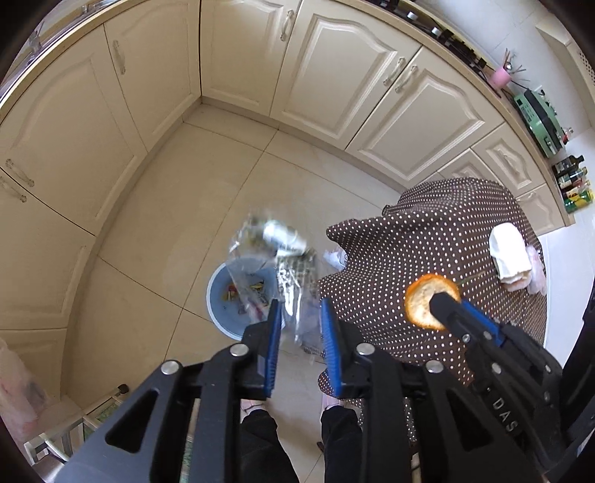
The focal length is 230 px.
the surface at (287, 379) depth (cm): 81
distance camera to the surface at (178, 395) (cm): 6
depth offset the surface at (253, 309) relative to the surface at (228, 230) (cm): -76
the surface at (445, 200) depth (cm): 35
